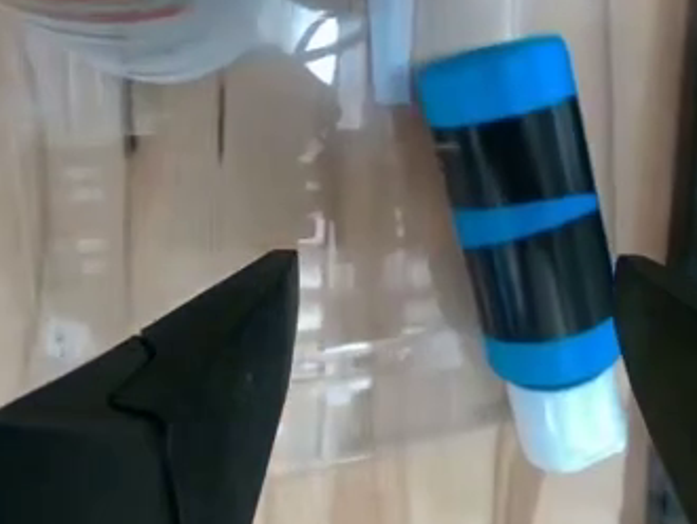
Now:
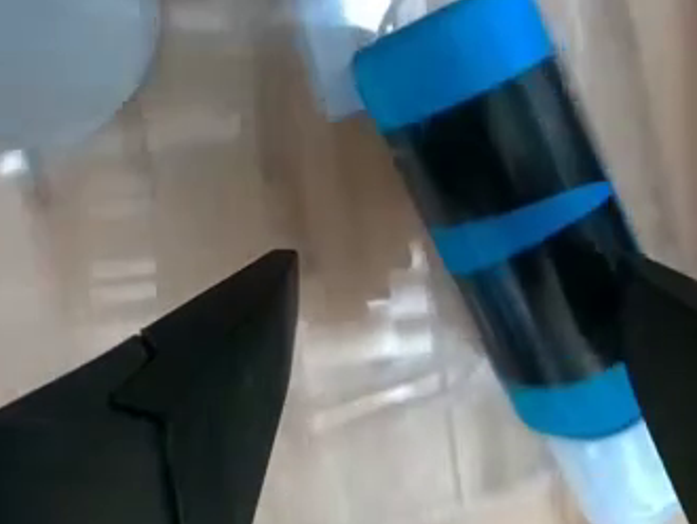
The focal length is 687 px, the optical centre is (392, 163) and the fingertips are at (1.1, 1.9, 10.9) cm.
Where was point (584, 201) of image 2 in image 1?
[581, 206]
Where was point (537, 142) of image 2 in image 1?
[555, 157]
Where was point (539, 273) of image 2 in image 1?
[536, 255]
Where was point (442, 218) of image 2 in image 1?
[466, 203]
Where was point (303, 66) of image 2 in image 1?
[366, 62]
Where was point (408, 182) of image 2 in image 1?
[445, 171]
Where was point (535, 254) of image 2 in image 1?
[535, 240]
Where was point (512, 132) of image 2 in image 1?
[538, 147]
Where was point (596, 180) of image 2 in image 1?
[590, 191]
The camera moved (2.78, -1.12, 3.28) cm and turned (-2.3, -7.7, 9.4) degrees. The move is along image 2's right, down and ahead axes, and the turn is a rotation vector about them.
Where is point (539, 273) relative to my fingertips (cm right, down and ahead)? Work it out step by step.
Same point in image 1: (536, 255)
Lens distortion: small
Without the rotation = (536, 255) rotated by (2.3, 7.7, -9.4) degrees = (646, 197)
Disparity in x = 646 − 539 = 107 px
Pixels from centre = 646 − 392 = 254 px
Depth = (focal length × move right − pixels from centre × move ahead) ÷ disparity = (687 × 2.78 − 254 × 3.28) ÷ 107 = (1909.86 − 833.12) ÷ 107 = 1076.74 ÷ 107 = 10.1 cm
Right of the camera = (x − centre x) × depth ÷ focal length = (539 − 392) × 10.1 ÷ 687 = 2.2 cm
Down from the camera = (y − centre y) × depth ÷ focal length = (273 − 163) × 10.1 ÷ 687 = 1.6 cm
From the fingertips = (right, down, depth) − fingertips = (2.2, 1.6, 10.1) − (1.1, 1.9, 10.9) = (1.1, -0.3, -0.8) cm
Between the fingers? yes
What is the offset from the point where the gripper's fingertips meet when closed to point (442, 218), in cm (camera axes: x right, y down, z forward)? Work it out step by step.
Same point in image 1: (466, 203)
Lens distortion: small
Without the rotation = (466, 203) rotated by (2.3, 7.7, -9.4) degrees = (564, 156)
Disparity in x = 564 − 442 = 122 px
Pixels from centre = 564 − 392 = 172 px
Depth = (focal length × move right − pixels from centre × move ahead) ÷ disparity = (687 × 2.78 − 172 × 3.28) ÷ 122 = (1909.86 − 564.16) ÷ 122 = 1345.7 ÷ 122 = 11.0 cm
Right of the camera = (x − centre x) × depth ÷ focal length = (442 − 392) × 11.0 ÷ 687 = 0.8 cm
Down from the camera = (y − centre y) × depth ÷ focal length = (218 − 163) × 11.0 ÷ 687 = 0.9 cm
From the fingertips = (right, down, depth) − fingertips = (0.8, 0.9, 11.0) − (1.1, 1.9, 10.9) = (-0.3, -1.0, 0.1) cm
Between the fingers? maybe
